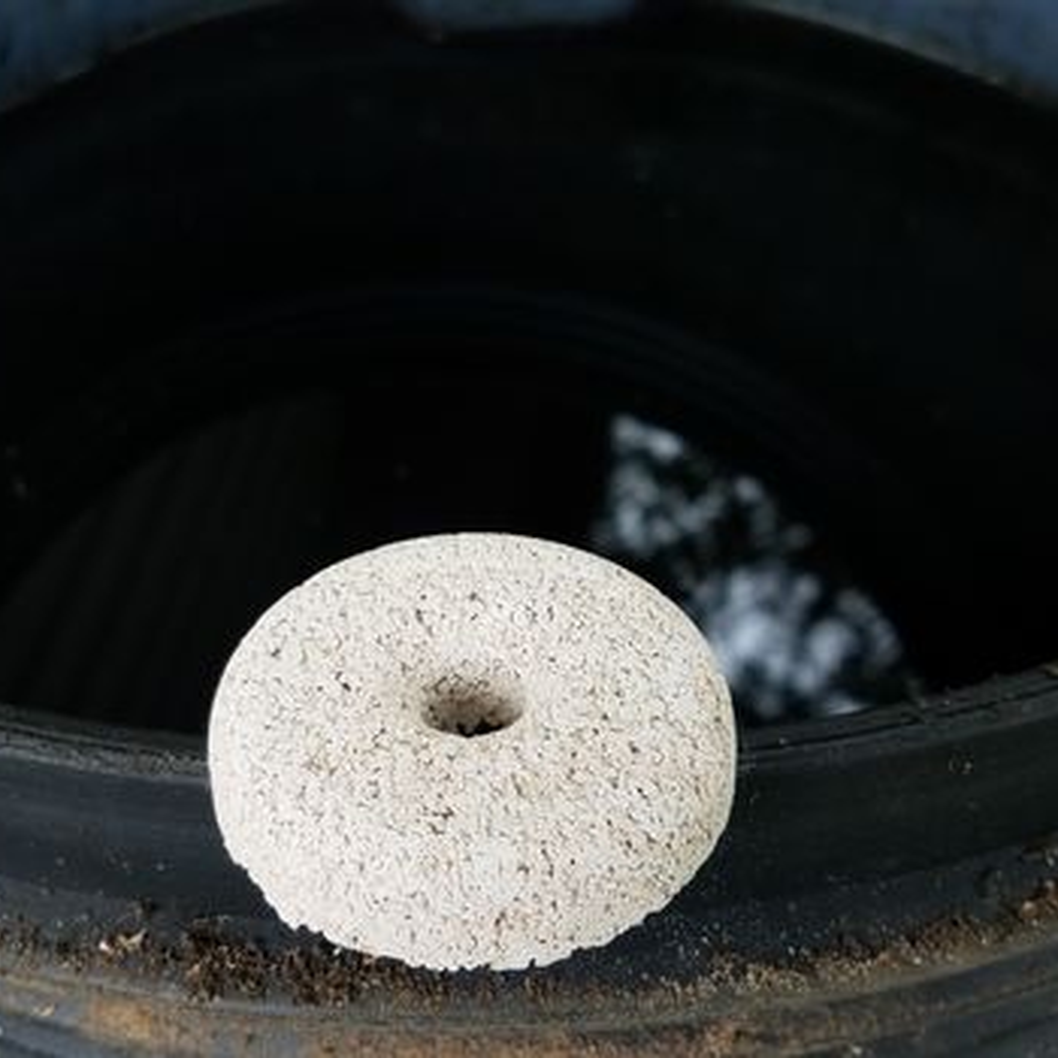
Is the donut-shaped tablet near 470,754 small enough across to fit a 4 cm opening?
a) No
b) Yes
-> a
